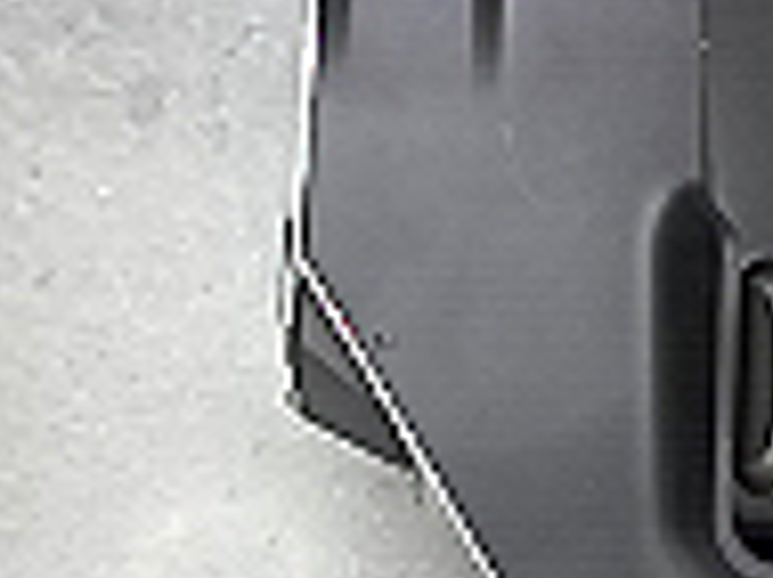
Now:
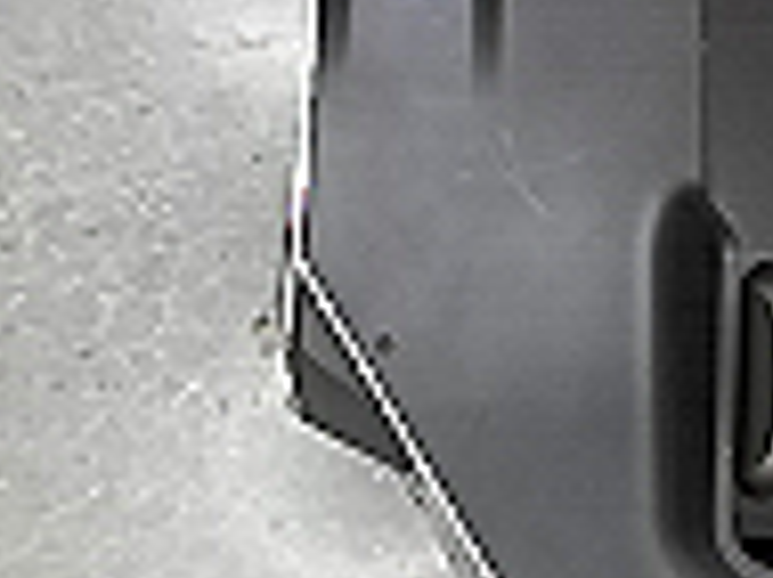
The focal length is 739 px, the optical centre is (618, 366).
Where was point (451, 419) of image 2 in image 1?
[451, 414]
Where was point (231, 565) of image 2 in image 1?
[232, 564]
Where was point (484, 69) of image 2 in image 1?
[484, 66]
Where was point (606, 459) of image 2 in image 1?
[606, 457]
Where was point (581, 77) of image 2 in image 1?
[581, 74]
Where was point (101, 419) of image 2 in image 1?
[102, 417]
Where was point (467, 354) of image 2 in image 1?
[467, 351]
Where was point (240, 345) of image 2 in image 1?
[240, 344]
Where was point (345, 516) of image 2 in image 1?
[346, 515]
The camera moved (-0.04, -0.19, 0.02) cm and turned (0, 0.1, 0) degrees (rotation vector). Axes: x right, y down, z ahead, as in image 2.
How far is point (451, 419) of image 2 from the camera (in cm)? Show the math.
In image 1: (451, 414)
Lens distortion: small
Without the rotation = (451, 414) rotated by (0, -0.1, 0) degrees = (450, 414)
Shift in y = 414 − 419 = -5 px, too small to triangulate
Depth by eye ≈ 39.2 cm
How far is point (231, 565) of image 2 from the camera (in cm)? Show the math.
In image 1: (232, 564)
Lens distortion: small
Without the rotation = (232, 564) rotated by (0, -0.1, 0) degrees = (230, 564)
Shift in x = 230 − 231 = -1 px, too small to triangulate
Depth by eye ≈ 67.2 cm
